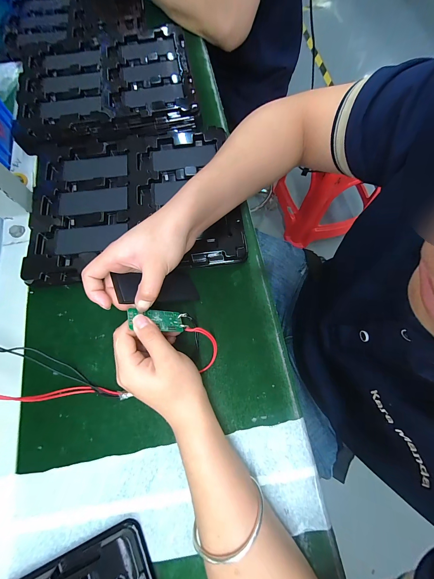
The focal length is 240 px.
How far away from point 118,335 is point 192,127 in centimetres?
32.4

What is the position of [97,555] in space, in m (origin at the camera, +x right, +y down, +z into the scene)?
(-0.105, 0.233, 0.211)

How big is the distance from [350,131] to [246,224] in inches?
5.77

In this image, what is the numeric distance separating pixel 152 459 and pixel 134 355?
123 mm

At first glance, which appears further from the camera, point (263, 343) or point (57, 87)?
point (57, 87)

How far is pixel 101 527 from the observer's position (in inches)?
9.03

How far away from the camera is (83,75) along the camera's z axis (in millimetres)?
390

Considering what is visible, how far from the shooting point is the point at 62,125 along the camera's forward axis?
14.04 inches

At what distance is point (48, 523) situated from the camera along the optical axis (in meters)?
0.233

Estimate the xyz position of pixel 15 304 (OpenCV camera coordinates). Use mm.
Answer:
(-252, 19, 300)

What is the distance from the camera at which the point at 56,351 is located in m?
0.281

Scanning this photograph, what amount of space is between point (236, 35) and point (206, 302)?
52.4 centimetres

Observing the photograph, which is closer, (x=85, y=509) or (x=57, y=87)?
(x=85, y=509)

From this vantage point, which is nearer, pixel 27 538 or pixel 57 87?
pixel 27 538

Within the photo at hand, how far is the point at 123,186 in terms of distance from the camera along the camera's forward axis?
1.102 feet

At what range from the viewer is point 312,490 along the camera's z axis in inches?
9.16

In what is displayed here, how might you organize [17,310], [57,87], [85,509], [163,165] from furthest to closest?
[57,87] → [163,165] → [17,310] → [85,509]

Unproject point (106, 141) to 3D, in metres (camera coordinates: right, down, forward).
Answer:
(-0.165, -0.221, 0.359)

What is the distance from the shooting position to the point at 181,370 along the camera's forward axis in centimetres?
20.9

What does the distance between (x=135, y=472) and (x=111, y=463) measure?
1.05 inches

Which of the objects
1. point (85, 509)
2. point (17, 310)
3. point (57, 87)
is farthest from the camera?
point (57, 87)

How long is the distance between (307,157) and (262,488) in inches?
14.44

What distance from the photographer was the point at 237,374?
0.883ft
